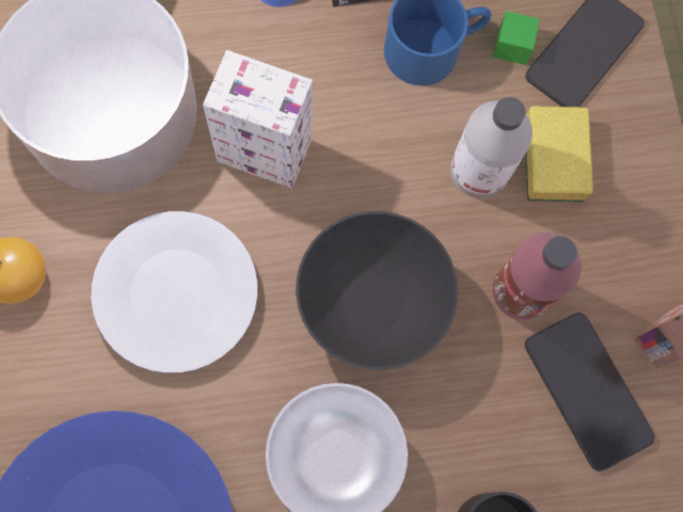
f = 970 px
Q: does the box @ (x=259, y=117) exceed 400 mm in distance from the camera
Yes or no?
A: yes
Q: What's the depth of the block @ (x=515, y=37) in this frame? In mm, please.
A: 1101 mm
Q: Give the depth of the sponge @ (x=559, y=155) relative to the camera. In mm, please.
A: 1074 mm
Q: Estimate how far from the lens the phone @ (x=589, y=392) is. In mm, please.
A: 1035 mm
